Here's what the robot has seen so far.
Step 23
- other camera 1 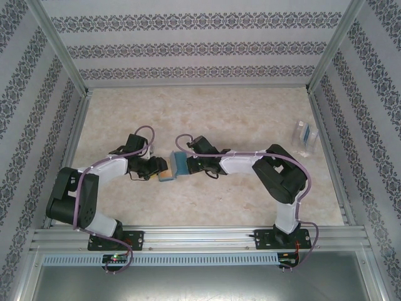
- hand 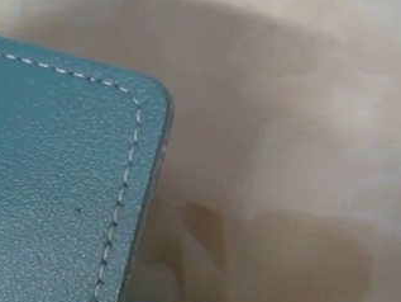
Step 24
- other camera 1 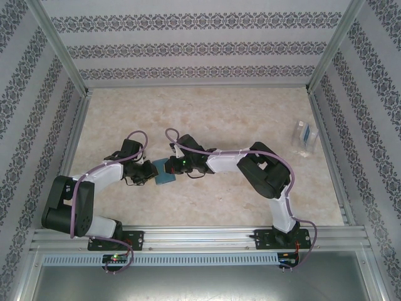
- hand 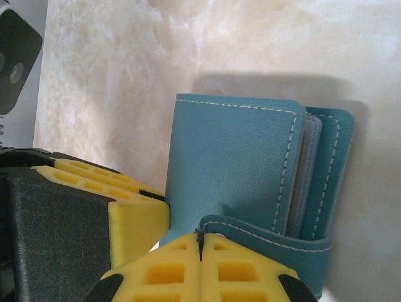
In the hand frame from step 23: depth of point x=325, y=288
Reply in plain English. The picture puts point x=325, y=288 at a depth of 3.7 in.
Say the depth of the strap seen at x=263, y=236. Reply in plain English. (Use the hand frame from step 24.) The strap seen at x=263, y=236 has a depth from the camera of 3.4 in.
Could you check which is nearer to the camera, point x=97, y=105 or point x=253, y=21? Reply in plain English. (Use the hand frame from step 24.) Checking point x=97, y=105 against point x=253, y=21, the one with less depth is point x=253, y=21.
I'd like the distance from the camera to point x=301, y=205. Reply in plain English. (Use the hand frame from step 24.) Relative to the camera, point x=301, y=205 sits at a depth of 3.4 in.
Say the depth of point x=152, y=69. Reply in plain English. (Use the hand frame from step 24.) Point x=152, y=69 has a depth from the camera of 6.5 in.
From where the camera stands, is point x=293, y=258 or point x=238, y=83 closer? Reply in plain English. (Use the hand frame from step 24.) Of point x=238, y=83 and point x=293, y=258, the one nearer the lens is point x=293, y=258.
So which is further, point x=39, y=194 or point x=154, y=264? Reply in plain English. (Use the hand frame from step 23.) Of point x=39, y=194 and point x=154, y=264, the one farther from the camera is point x=154, y=264.
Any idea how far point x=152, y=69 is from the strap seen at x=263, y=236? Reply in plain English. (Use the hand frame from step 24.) The vector from point x=152, y=69 to the strap seen at x=263, y=236 has a length of 5.0 in.
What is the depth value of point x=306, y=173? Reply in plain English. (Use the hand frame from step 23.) Seen from the camera, point x=306, y=173 lies at a depth of 3.9 in.
